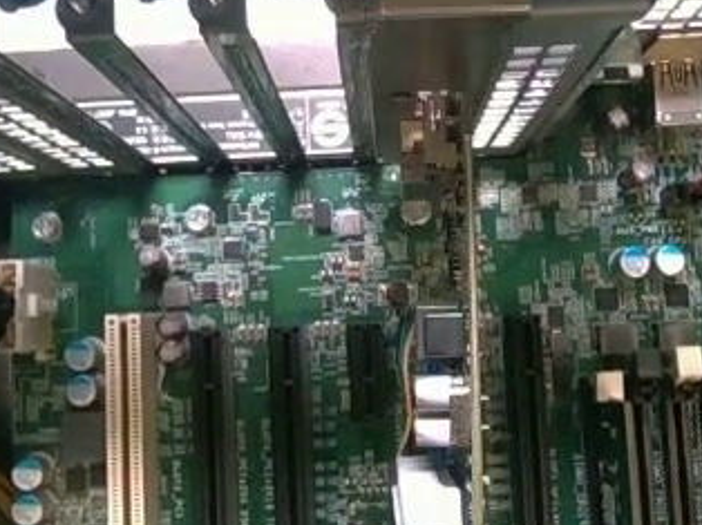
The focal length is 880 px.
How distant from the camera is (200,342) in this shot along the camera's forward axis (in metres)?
0.233

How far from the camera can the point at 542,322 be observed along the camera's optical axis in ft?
0.766

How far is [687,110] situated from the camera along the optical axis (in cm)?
22.1

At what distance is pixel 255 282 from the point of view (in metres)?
0.237

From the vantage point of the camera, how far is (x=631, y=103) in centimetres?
23.2

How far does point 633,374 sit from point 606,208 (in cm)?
4.5

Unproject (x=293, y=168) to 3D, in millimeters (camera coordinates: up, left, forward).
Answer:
(26, 15, 239)

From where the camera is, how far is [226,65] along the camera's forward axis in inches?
5.88

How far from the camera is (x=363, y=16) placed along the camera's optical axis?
0.130 m

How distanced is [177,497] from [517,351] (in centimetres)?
9.6

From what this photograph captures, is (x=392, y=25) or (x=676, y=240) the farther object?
(x=676, y=240)

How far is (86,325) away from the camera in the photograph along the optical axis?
0.237 metres

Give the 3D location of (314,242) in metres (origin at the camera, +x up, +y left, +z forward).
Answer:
(0.006, 0.010, 0.237)

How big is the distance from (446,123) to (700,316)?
0.312 ft

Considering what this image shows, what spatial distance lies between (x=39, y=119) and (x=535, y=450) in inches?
5.69

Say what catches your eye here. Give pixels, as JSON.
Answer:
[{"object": "gpu", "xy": [454, 394]}]

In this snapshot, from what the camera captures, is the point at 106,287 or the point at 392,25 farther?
the point at 106,287
